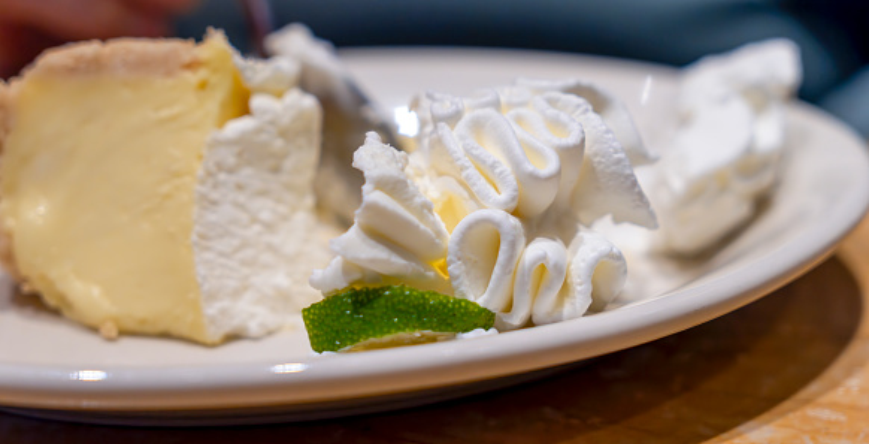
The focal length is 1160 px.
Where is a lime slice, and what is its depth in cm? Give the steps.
Position in the image: (388, 319)
Endpoints: (305, 323), (493, 313)
Size in the image = sqrt((493 - 305)**2 + (323 - 313)**2) = 188 px
Physical size ~ 4.3 cm
Distance from the camera = focal length * physical size / size in the image = 1160 * 4.3 / 188 = 26.5 cm
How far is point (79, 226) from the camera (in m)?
0.329
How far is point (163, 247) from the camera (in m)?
0.321
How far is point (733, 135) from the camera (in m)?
0.388
